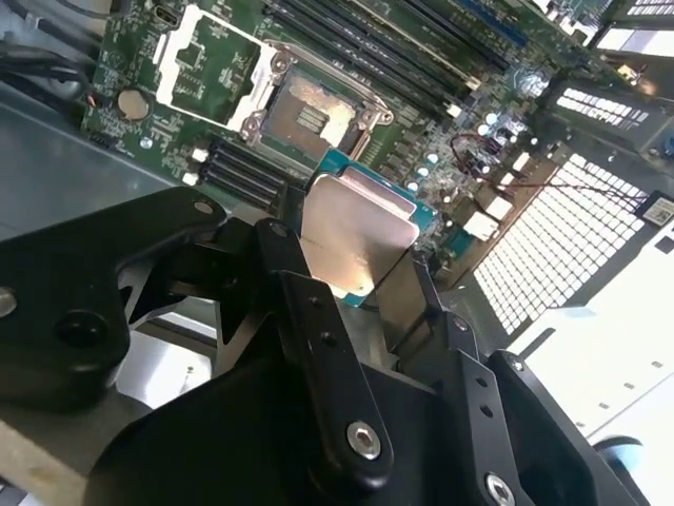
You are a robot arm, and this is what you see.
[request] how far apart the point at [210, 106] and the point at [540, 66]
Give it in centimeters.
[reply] 23.5 cm.
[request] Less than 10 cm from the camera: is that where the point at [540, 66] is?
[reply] No.
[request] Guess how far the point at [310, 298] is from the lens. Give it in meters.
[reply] 0.087 m.
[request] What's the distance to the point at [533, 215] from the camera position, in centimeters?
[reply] 29.2 cm.
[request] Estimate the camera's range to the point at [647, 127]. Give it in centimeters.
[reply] 21.4 cm.
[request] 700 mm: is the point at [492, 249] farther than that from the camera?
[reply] No.
